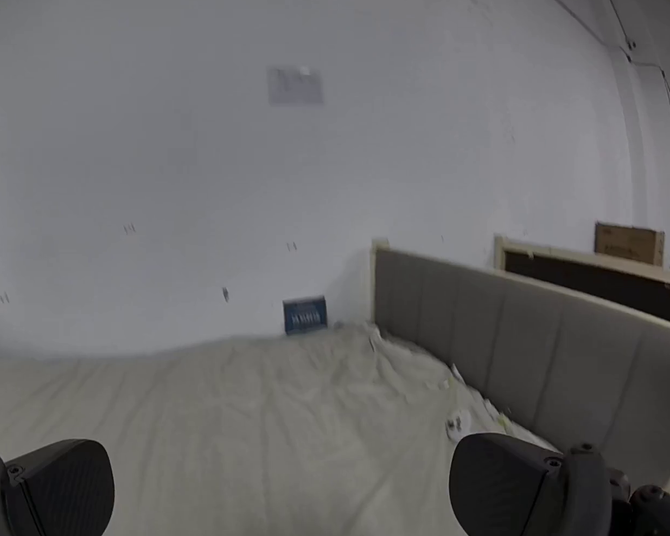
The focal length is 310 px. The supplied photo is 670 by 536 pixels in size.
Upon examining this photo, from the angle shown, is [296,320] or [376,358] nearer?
[376,358]

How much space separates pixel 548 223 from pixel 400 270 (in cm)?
151.3

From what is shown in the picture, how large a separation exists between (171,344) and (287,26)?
1397mm

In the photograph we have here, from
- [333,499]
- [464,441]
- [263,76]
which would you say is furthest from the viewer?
[263,76]

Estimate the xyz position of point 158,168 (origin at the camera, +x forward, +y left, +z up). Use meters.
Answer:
(0.951, 0.623, 0.371)

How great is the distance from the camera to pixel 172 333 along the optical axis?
104.7 centimetres

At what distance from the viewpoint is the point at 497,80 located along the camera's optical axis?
1489mm

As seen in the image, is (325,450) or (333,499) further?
(325,450)

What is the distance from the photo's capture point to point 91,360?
854 millimetres

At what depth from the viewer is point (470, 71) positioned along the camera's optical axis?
1406 mm

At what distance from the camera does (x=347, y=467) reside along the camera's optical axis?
1.599ft

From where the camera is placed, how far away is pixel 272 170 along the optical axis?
1.113 metres

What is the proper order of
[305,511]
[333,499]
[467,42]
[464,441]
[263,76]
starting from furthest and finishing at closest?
[467,42] > [263,76] > [333,499] > [305,511] > [464,441]

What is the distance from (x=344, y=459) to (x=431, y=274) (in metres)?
0.558

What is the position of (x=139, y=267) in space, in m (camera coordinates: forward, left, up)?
(0.971, 0.711, 0.012)

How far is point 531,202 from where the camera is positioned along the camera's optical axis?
1.709 meters

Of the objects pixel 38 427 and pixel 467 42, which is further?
pixel 467 42

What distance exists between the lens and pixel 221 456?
1.637 feet

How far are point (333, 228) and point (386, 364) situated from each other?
0.598m

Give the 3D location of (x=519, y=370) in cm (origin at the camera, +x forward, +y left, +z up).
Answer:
(55.6, -39.5, -20.2)

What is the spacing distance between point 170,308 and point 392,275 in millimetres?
831

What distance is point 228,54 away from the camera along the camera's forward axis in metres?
0.970

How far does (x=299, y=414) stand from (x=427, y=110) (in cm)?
138.6
